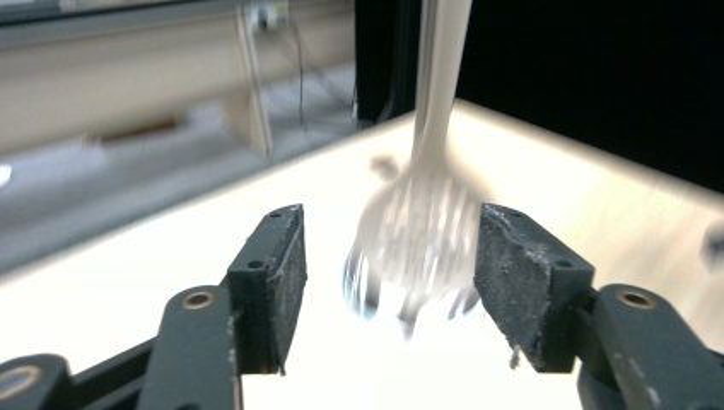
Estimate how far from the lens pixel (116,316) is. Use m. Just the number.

0.35

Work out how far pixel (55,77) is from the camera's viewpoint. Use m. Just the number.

1.24

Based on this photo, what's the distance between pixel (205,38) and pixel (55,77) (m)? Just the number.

0.52

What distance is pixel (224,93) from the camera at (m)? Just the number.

1.60

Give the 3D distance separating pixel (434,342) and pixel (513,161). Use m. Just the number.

0.33

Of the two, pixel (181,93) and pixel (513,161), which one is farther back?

pixel (181,93)

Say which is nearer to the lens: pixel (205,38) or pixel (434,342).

pixel (434,342)

